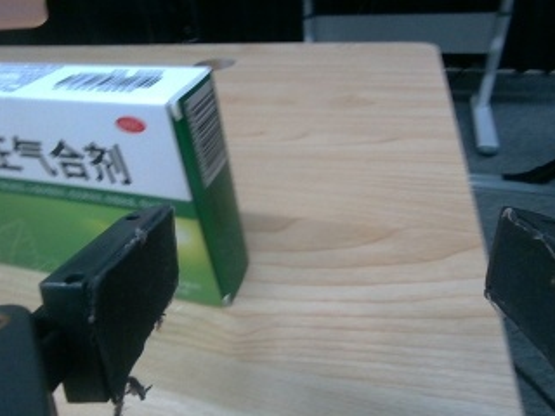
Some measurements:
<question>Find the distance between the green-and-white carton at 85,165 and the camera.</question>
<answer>I'd say 13.3 centimetres.</answer>
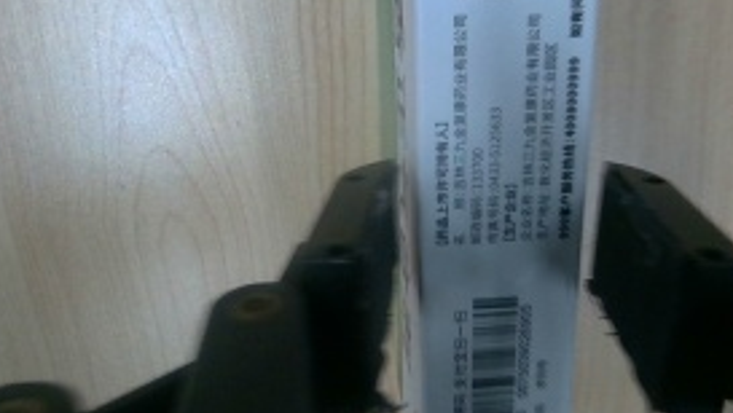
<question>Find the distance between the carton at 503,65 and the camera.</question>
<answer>I'd say 7.6 centimetres.</answer>
